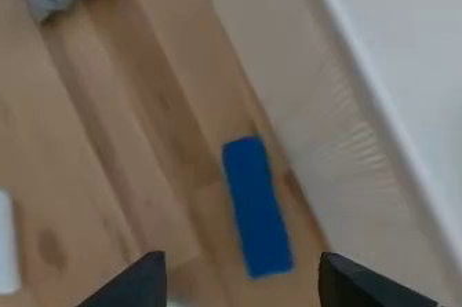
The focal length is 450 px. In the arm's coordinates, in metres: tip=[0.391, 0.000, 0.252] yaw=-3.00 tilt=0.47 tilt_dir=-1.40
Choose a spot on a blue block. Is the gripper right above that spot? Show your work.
Blue block: pixel (254, 205)
Where the gripper would land: (220, 250)
Offset right in the image ≈ 0.025 m
Offset up in the image ≈ 0.036 m
Image right, in the arm's axes = (cos(yaw), sin(yaw)) = (cos(-3.00), sin(-3.00)) = (-0.990, -0.141)
Image up, in the arm's axes = (-sin(yaw), cos(yaw)) = (0.141, -0.990)
Move = offset right · image right + offset up · image up = 0.025 · (-0.990, -0.141) + 0.036 · (0.141, -0.990) = (-0.020, -0.039) m
New position = tip + move = (0.391, 0.000) + (-0.020, -0.039) = (0.371, -0.039) m
Length of the move = √((-0.020)² + (-0.039)²) = 0.044 m
Lined up (within 0.02 m)? 0.044 ≥ 0.02, so no
